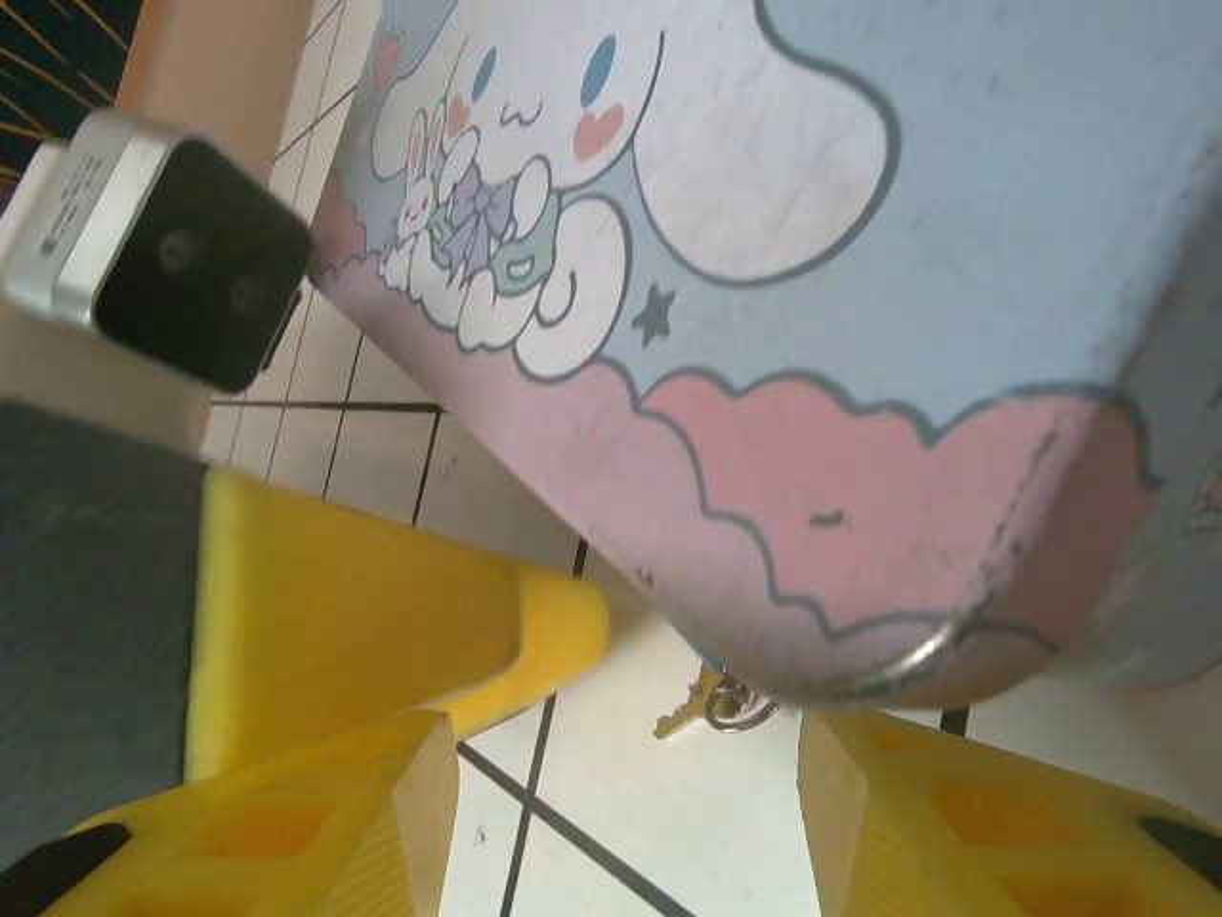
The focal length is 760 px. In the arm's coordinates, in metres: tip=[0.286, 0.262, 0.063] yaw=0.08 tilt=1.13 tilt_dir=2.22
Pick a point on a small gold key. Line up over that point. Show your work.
Small gold key: pixel (674, 719)
Going straight down, the gripper lands at: (864, 752)
Gap right in the image ~ -0.043 m
Gap up in the image ~ 0.009 m
Image right, in the arm's axes = (cos(yaw), sin(yaw)) = (cos(0.08), sin(0.08)) = (0.997, 0.080)
Image up, in the arm's axes = (-sin(yaw), cos(yaw)) = (-0.080, 0.997)
Move = gap right * image right + gap up * image up = -0.043 * (0.997, 0.080) + 0.009 * (-0.080, 0.997) = (-0.044, 0.006) m
New position = tip + move = (0.286, 0.262) + (-0.044, 0.006) = (0.242, 0.268) m
Length of the move = sqrt((-0.044)**2 + 0.006**2) = 0.044 m
Lined up before the move (within 0.02 m)? 0.044 >= 0.02, so no
